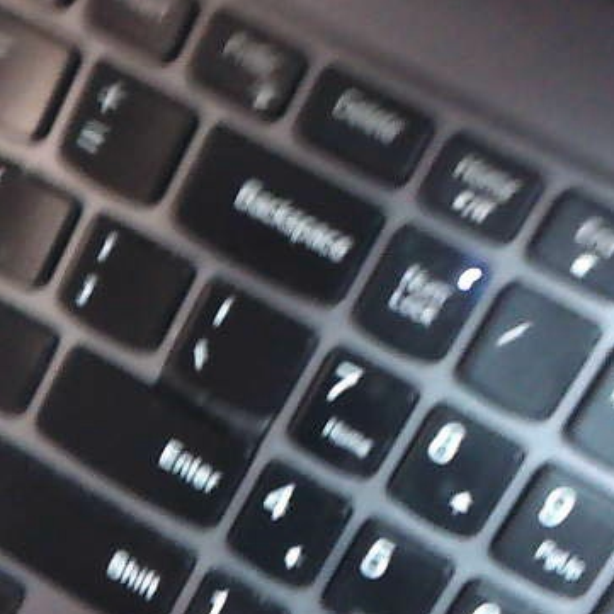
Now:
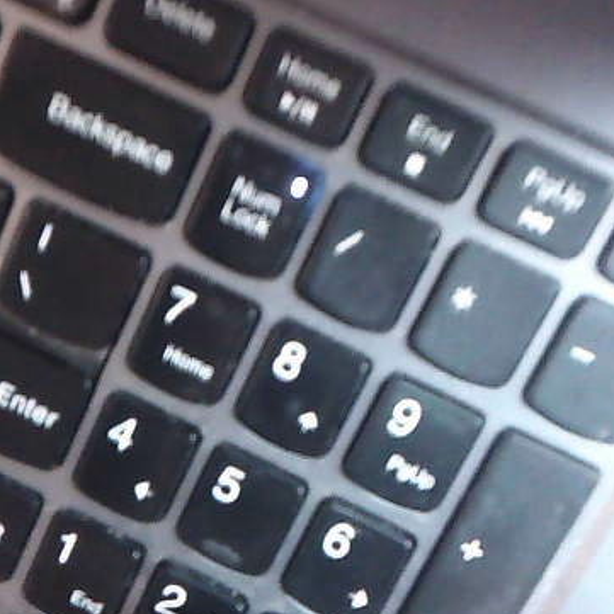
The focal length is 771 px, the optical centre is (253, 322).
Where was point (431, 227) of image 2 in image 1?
[594, 324]
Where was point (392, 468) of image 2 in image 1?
[541, 556]
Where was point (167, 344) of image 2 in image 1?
[328, 419]
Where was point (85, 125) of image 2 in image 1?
[269, 212]
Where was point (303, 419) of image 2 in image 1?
[455, 500]
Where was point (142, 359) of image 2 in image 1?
[302, 432]
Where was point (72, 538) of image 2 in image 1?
[221, 598]
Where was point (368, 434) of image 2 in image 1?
[518, 520]
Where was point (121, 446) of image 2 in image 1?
[275, 514]
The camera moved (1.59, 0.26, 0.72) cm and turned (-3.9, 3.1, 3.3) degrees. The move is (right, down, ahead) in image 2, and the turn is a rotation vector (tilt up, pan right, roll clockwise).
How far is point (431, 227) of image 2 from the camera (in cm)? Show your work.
Same point in image 1: (594, 324)
Lens distortion: small
Corrected for the turn = (594, 324) rotated by (3.9, -3.1, -3.3) degrees = (544, 254)
Disparity in x = 544 − 431 = 113 px
Pixels from centre = 544 − 253 = 291 px
Depth = (focal length × move right − pixels from centre × move ahead) / disparity = (771 × 1.59 − 291 × 0.72) / 113 = (1225.89 − 209.52) / 113 = 1016.37 / 113 = 9.0 cm
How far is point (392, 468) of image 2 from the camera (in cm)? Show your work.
Same point in image 1: (541, 556)
Lens distortion: small
Corrected for the turn = (541, 556) rotated by (3.9, -3.1, -3.3) degrees = (501, 481)
Disparity in x = 501 − 392 = 109 px
Pixels from centre = 501 − 253 = 248 px
Depth = (focal length × move right − pixels from centre × move ahead) / disparity = (771 × 1.59 − 248 × 0.72) / 109 = (1225.89 − 178.56) / 109 = 1047.33 / 109 = 9.6 cm
